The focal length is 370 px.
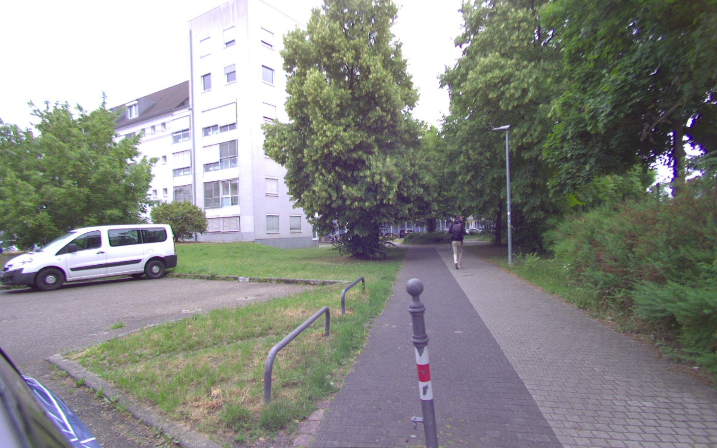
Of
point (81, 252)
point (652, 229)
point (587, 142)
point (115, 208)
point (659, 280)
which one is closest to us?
point (659, 280)

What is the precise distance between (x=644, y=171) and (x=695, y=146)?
2.09 m

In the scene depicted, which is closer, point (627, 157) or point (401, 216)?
point (627, 157)

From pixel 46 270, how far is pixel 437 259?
14.3 m

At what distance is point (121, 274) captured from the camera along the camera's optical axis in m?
12.5

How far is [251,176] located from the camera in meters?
29.7

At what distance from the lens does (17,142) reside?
60.3 feet

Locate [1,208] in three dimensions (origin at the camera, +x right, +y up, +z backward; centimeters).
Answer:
(-1651, 65, -1749)

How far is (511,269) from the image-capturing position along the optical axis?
11400 mm

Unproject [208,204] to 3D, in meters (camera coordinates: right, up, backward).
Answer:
(-12.56, 1.59, -32.29)

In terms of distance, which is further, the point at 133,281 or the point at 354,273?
the point at 133,281

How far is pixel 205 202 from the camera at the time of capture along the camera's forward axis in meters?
32.5

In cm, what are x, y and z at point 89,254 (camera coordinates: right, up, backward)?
(-831, -98, -1177)

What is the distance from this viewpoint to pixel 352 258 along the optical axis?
17687mm

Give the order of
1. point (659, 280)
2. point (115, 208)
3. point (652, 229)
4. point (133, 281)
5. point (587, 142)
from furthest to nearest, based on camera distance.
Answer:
point (115, 208) > point (133, 281) > point (587, 142) > point (652, 229) > point (659, 280)

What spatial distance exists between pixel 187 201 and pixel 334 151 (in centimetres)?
2390

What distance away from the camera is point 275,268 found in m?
14.9

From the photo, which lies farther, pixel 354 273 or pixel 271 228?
pixel 271 228

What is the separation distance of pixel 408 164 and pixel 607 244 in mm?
9901

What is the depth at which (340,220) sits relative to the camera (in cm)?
1527

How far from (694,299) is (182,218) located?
93.4ft

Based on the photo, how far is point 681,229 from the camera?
14.5ft

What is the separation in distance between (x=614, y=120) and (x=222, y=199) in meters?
28.9
